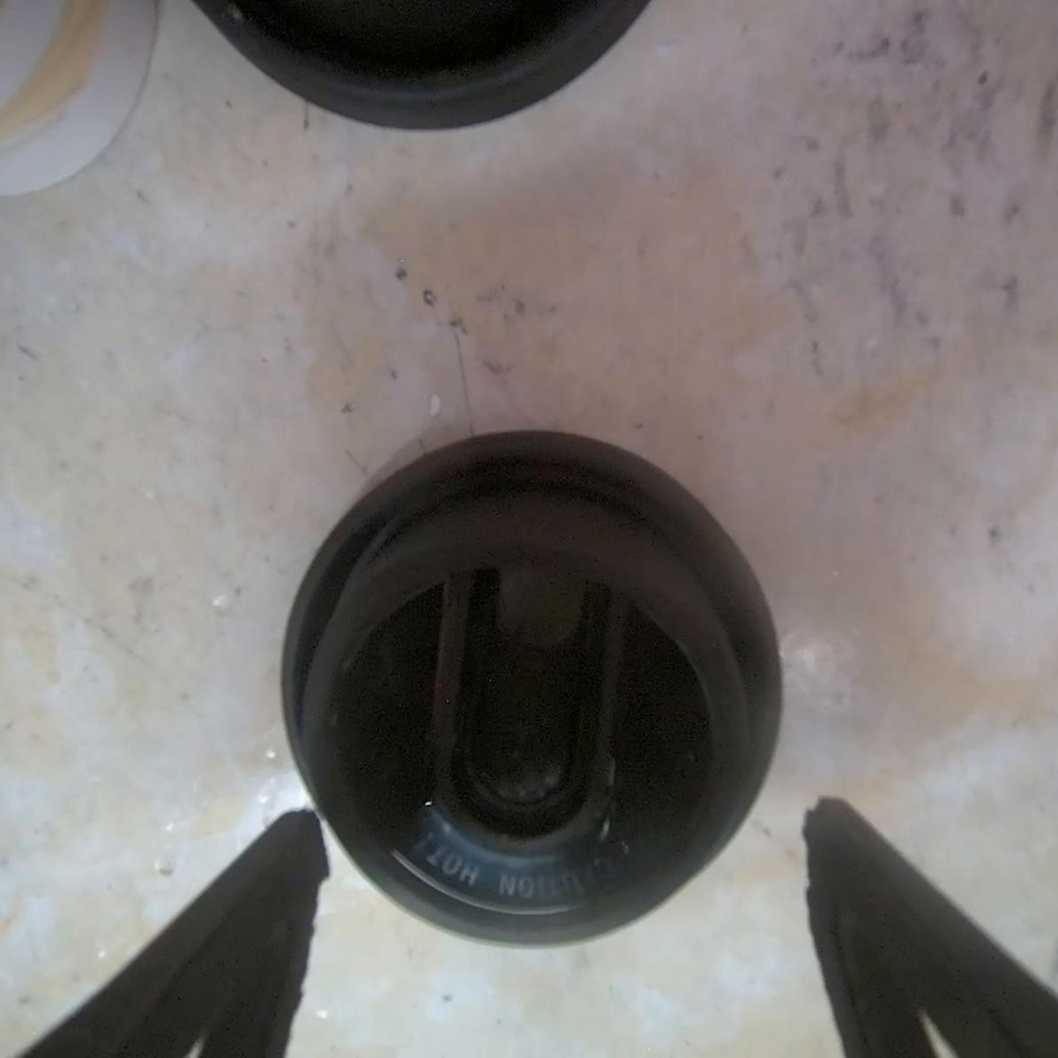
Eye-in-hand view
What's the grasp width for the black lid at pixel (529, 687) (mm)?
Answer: I'd say 83 millimetres.
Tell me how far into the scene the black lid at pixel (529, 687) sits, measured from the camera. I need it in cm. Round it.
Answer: I'd estimate 11 centimetres.
